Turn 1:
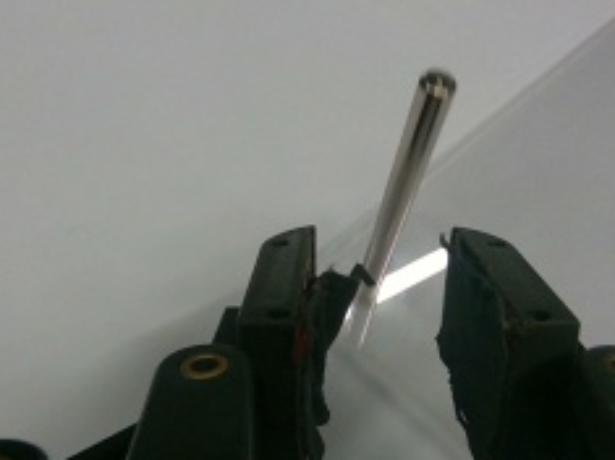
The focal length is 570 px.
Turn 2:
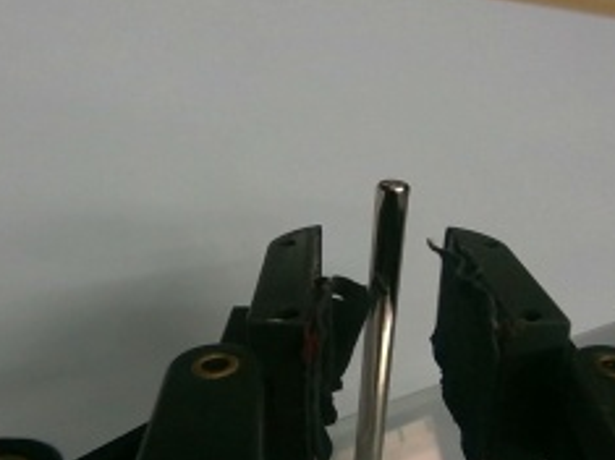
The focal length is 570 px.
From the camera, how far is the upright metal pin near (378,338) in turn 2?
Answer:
Approximately 9.6 cm.
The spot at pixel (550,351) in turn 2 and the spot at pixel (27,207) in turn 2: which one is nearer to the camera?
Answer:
The spot at pixel (550,351) in turn 2.
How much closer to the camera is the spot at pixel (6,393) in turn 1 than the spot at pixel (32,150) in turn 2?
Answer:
2.5 cm.
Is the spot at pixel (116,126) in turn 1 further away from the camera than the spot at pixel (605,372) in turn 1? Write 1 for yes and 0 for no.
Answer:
1
